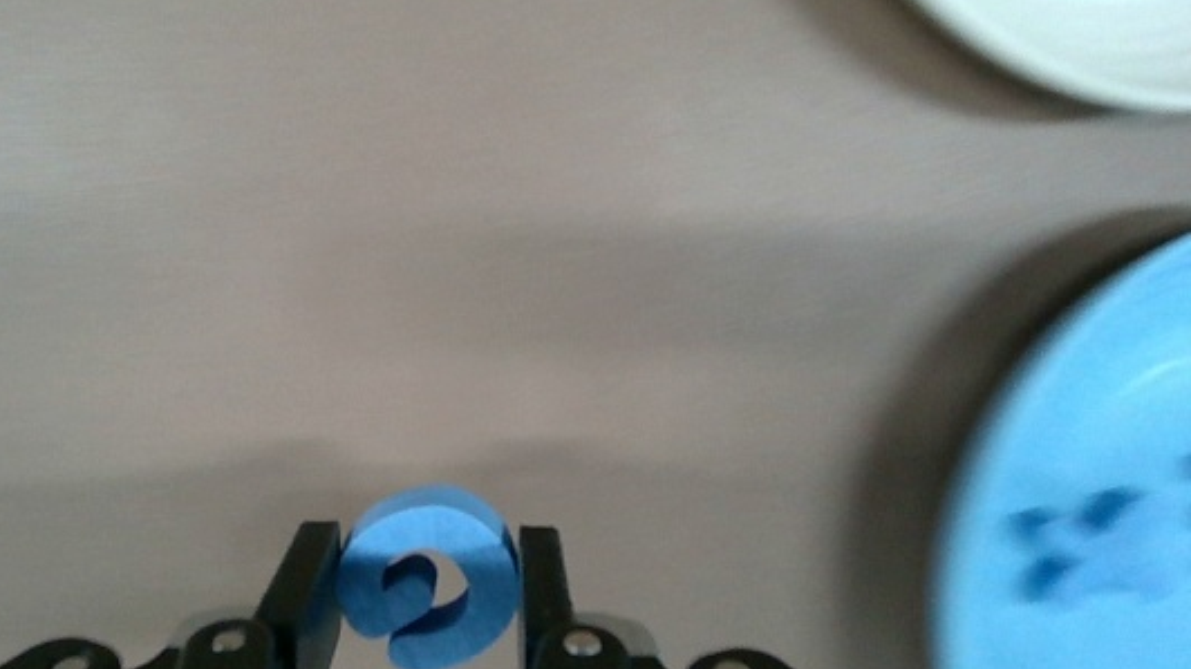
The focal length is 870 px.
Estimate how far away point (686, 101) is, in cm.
21.3
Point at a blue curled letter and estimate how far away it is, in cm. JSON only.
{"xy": [388, 580], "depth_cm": 15.5}
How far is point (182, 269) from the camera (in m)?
0.203
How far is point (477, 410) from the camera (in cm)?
21.3
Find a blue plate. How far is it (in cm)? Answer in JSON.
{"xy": [1064, 564], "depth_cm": 22.6}
